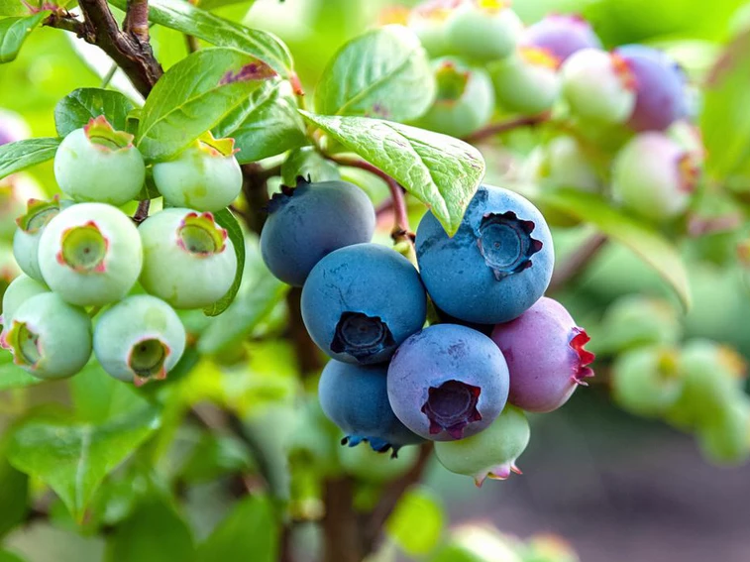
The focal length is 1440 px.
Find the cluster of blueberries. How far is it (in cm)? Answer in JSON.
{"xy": [460, 336], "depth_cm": 16.7}
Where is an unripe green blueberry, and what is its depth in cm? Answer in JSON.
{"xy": [90, 254], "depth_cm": 16.4}
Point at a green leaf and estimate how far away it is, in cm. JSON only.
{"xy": [415, 161], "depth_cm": 16.7}
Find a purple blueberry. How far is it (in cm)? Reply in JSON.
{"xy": [487, 259], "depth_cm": 16.7}
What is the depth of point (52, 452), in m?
0.219
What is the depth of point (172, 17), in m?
0.185
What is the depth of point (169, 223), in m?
0.169
